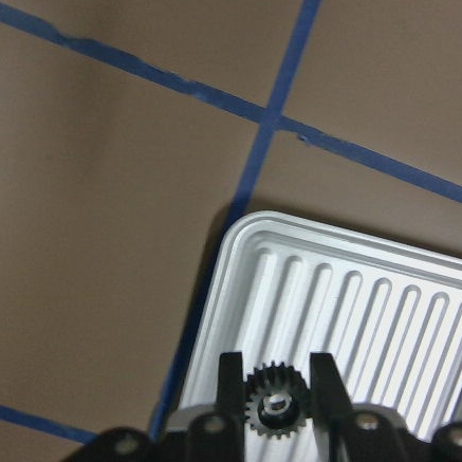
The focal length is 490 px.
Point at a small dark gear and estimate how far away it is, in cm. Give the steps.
Position in the image: (278, 395)
Edge pixels: (246, 400), (309, 400)
Size in pixels = 309 − 246 = 63 px
Physical size ≈ 1.8 cm
Distance = focal length × physical size ÷ size in pixels = 490 × 1.8 ÷ 63 = 14.0 cm
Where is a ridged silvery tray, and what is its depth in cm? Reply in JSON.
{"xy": [414, 324], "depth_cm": 32.4}
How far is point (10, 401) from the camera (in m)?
0.319
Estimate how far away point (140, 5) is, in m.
0.275
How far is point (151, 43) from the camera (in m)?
0.279
